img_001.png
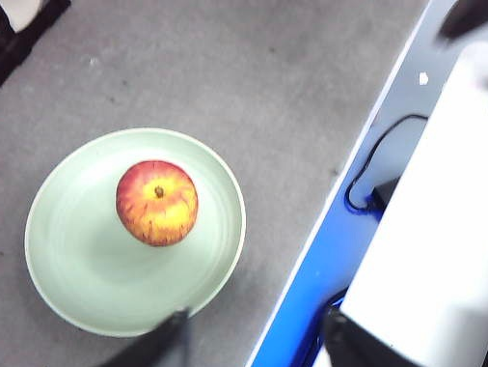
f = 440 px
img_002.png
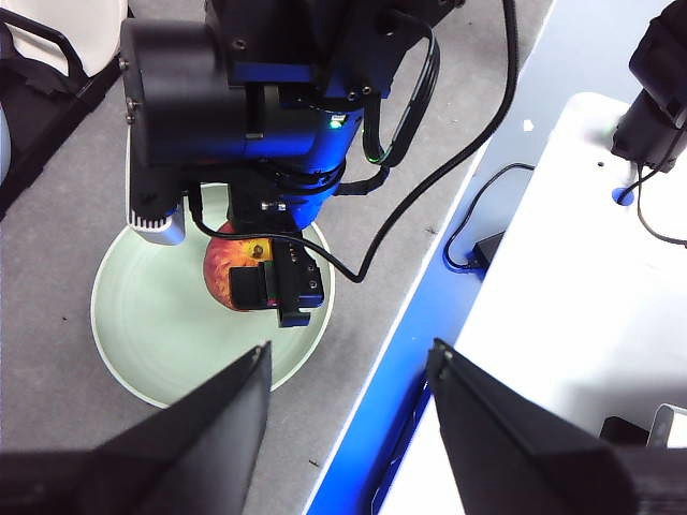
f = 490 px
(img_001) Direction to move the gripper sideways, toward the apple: left.
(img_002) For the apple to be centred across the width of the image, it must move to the right.
